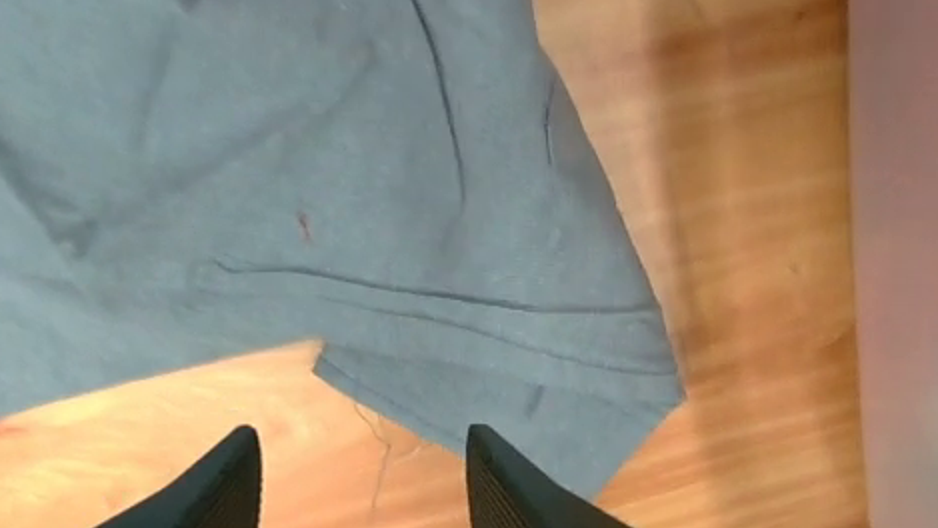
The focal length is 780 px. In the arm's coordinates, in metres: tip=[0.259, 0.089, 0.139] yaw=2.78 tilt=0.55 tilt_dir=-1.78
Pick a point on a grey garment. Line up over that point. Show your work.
Grey garment: pixel (87, 129)
Going straight down, the gripper lands at: (399, 296)
Error right in the image ~ -0.102 m
Error up in the image ~ 0.054 m
Image right, in the arm's axes = (cos(yaw), sin(yaw)) = (cos(2.78), sin(2.78)) = (-0.935, 0.354)
Image up, in the arm's axes = (-sin(yaw), cos(yaw)) = (-0.354, -0.935)
Move = error right * image right + error up * image up = -0.102 * (-0.935, 0.354) + 0.054 * (-0.354, -0.935) = (0.076, -0.087) m
Goal = tip + move = (0.259, 0.089) + (0.076, -0.087) = (0.335, 0.002) m
Distance to move = sqrt(0.076**2 + (-0.087)**2) = 0.116 m
Already lined up (within 0.02 m)? 0.116 >= 0.02, so no
